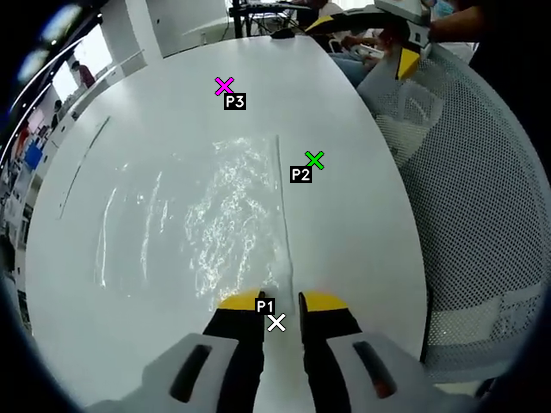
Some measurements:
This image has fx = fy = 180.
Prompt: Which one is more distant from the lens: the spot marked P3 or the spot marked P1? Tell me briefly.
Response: The spot marked P3 is further.

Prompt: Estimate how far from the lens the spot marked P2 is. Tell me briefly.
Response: Close to 7.1 in.

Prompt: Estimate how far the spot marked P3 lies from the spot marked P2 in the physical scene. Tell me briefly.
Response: It comes to 8.9 in.

